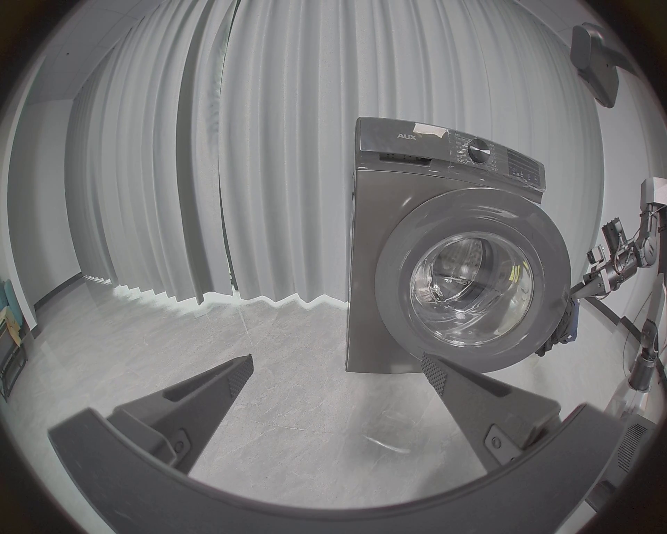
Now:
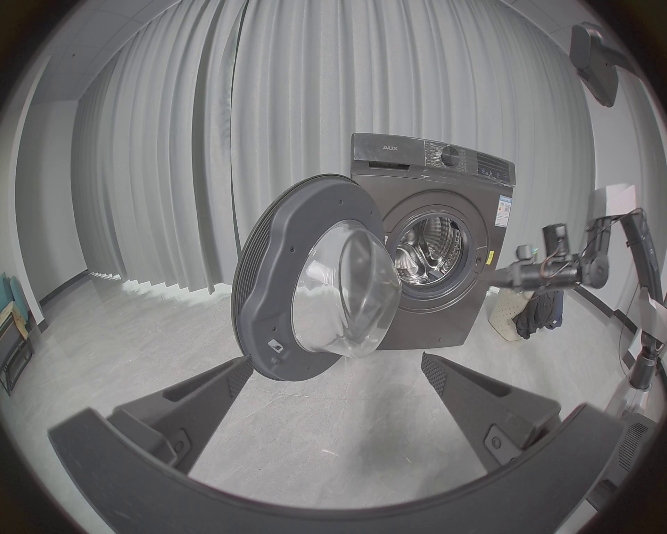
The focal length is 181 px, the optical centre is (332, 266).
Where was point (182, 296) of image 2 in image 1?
[171, 305]
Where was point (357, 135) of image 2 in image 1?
[364, 119]
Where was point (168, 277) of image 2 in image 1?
[156, 285]
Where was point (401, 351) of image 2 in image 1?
[409, 374]
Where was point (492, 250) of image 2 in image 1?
[517, 265]
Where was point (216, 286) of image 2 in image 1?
[205, 295]
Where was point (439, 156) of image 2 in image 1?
[465, 150]
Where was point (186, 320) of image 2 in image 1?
[173, 333]
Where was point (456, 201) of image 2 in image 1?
[483, 207]
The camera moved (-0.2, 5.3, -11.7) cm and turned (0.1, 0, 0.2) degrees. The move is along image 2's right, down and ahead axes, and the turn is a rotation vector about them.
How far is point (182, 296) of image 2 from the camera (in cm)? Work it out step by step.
In image 1: (171, 305)
Lens distortion: too large to triangulate
Depth ≈ 111.5 cm
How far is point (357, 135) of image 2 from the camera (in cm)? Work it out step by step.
In image 1: (364, 119)
Lens distortion: too large to triangulate
Depth ≈ 44.9 cm
